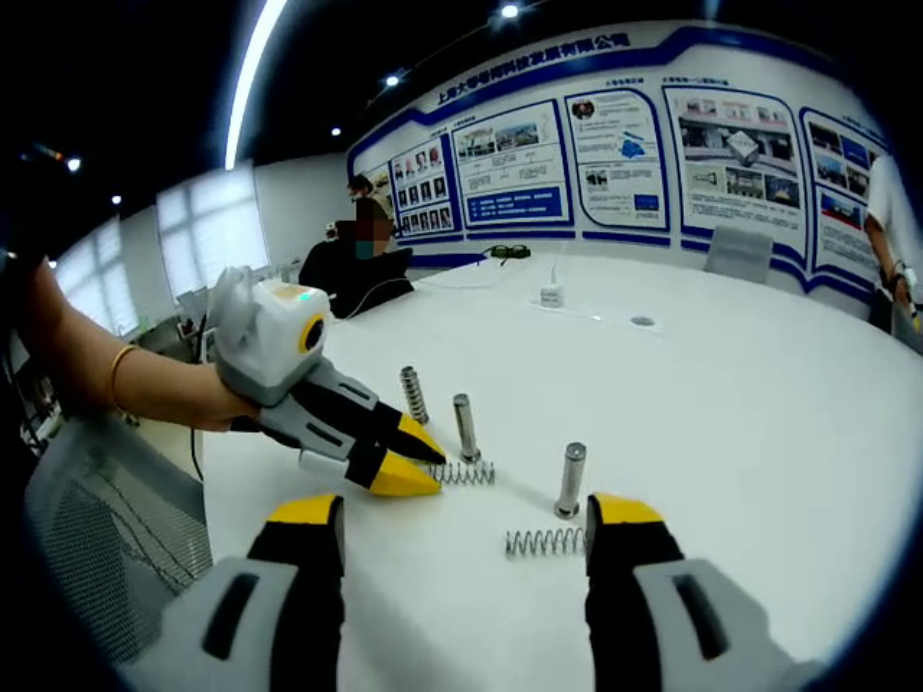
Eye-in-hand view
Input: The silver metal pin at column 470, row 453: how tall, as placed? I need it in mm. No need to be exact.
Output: Approximately 57 mm
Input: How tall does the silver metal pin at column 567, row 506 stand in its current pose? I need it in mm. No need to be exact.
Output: Approximately 58 mm
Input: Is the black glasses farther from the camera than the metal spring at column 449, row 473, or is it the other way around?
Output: The black glasses
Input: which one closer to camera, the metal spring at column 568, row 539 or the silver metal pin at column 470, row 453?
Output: The metal spring
